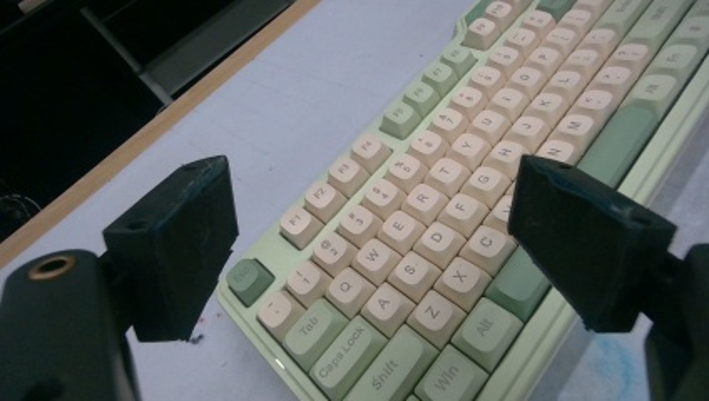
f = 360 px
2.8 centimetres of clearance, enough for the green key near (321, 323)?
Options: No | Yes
Yes
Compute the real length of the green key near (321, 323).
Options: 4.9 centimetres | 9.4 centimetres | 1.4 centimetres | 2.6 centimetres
2.6 centimetres
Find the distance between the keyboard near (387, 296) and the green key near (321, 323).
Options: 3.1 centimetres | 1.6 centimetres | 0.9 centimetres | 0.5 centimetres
3.1 centimetres
